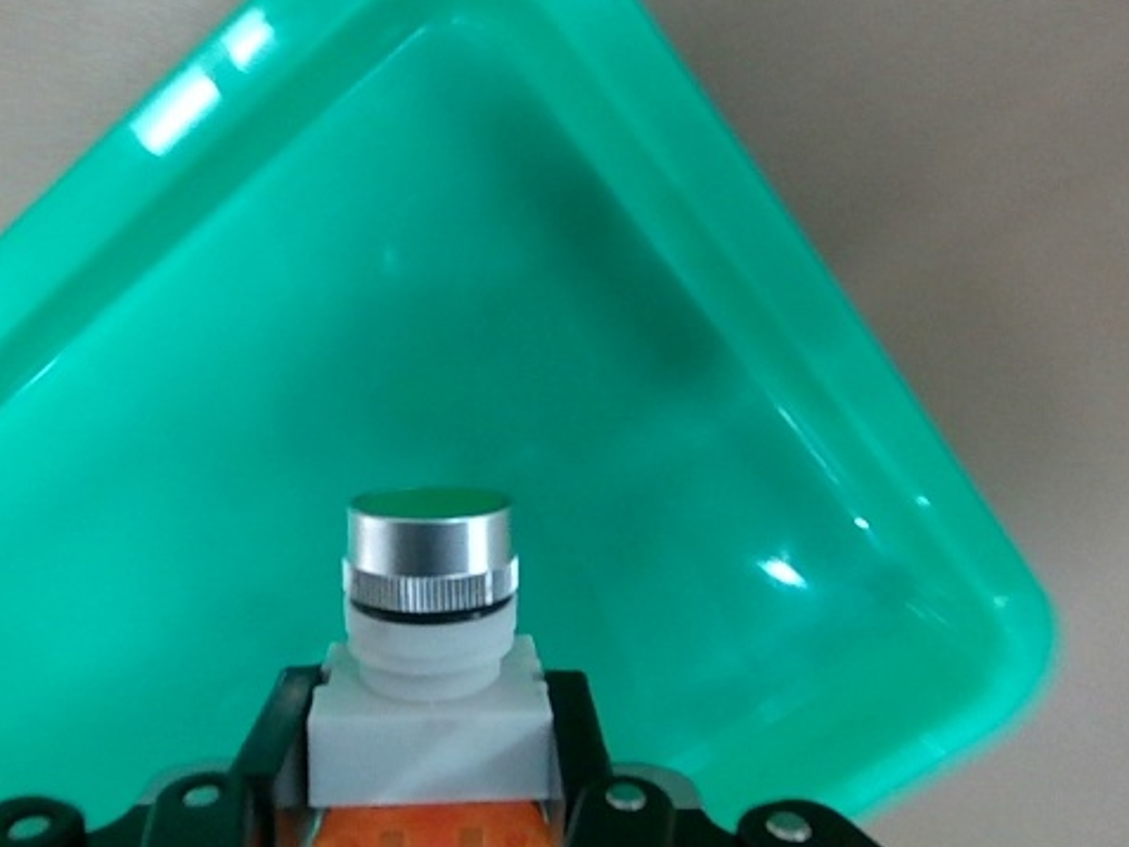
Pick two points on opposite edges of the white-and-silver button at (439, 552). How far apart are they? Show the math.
Real size ≈ 2.7 cm
Edges: (345, 556), (511, 550)
Apparent size = √((511 - 345)² + (556 - 550)²) = 166 px
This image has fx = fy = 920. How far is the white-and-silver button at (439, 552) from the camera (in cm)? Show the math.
Depth = focal length · real size / apparent size = 920 · 2.7 / 166 = 15.0 cm
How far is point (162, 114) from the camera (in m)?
0.182
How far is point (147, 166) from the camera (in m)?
0.184
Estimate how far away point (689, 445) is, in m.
0.244
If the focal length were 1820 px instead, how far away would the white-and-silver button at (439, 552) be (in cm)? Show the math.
Depth = focal length · real size / apparent size = 1820 · 2.7 / 166 = 29.6 cm
